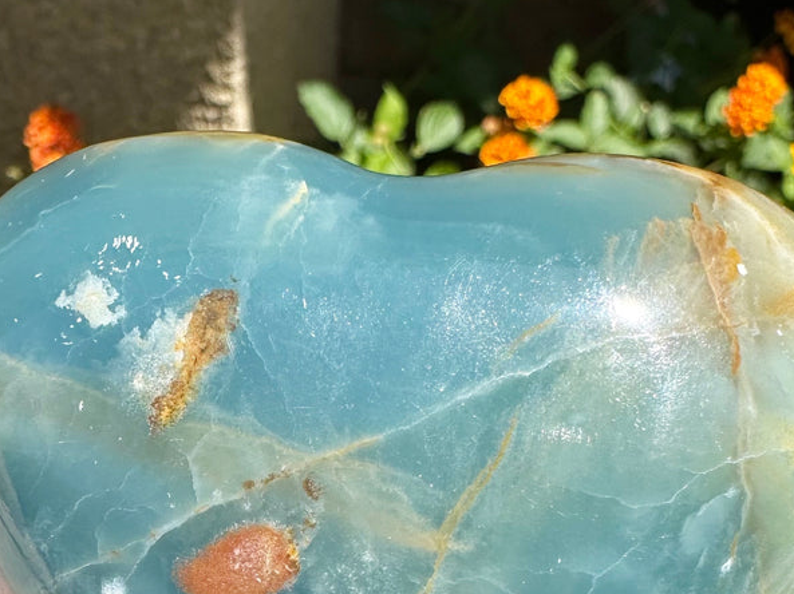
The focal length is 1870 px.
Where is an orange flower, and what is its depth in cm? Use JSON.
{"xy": [754, 99], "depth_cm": 57.9}
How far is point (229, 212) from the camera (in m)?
0.420
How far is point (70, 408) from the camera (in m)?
0.415
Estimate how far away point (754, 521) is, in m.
0.422
